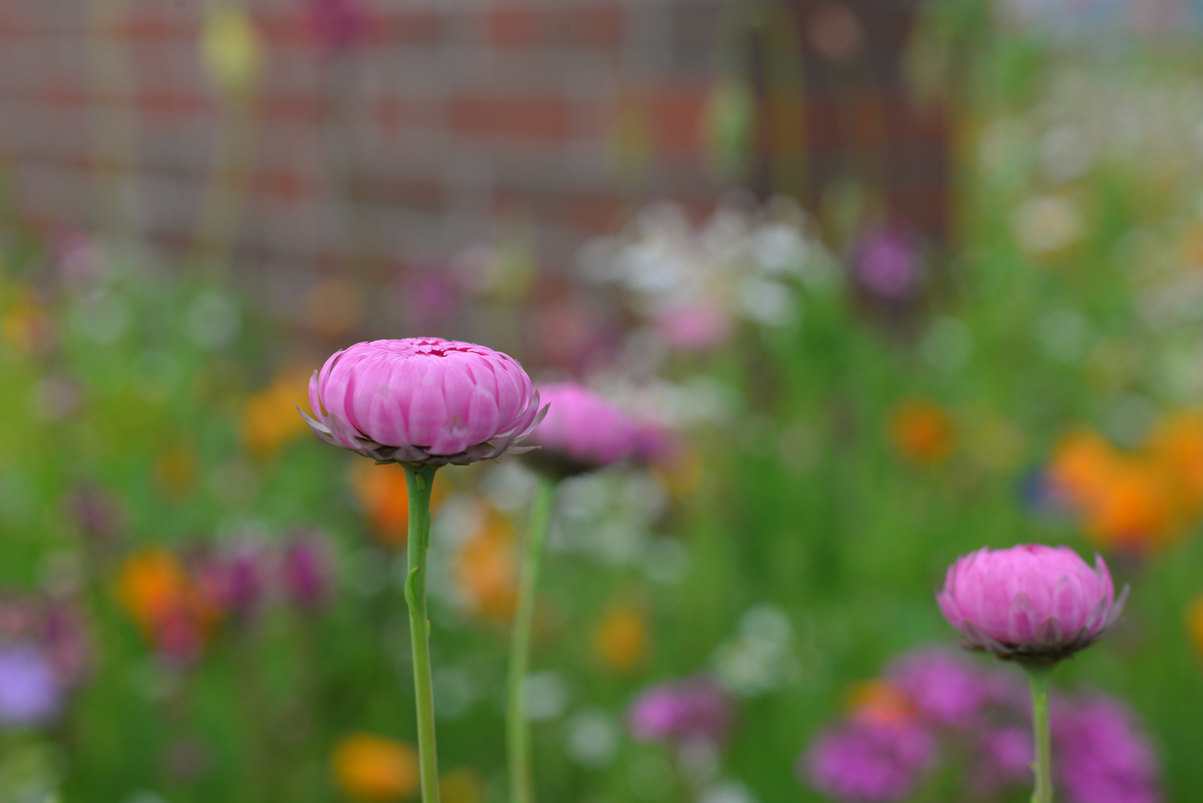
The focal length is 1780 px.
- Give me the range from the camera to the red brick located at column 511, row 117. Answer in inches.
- Depth: 117.4 in.
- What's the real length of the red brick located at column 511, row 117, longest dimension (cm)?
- I'd say 20.5 cm.
